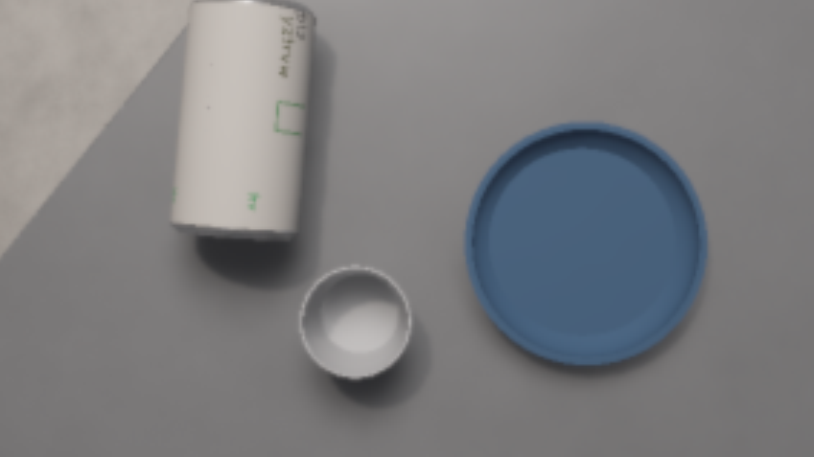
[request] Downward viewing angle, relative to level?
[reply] 88°
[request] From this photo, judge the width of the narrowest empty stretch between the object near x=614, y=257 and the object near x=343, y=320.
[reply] 0.037m
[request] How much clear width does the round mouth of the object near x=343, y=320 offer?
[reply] 0.054m
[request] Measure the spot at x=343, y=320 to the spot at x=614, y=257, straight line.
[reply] 0.153m
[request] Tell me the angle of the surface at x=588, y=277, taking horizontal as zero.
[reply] 0°
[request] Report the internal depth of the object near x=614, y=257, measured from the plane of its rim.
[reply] 0.013m
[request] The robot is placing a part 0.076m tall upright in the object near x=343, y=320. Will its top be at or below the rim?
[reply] no
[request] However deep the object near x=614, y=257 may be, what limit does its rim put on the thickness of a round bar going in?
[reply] 0.122m
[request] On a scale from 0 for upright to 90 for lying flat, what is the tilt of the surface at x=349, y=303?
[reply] 90°
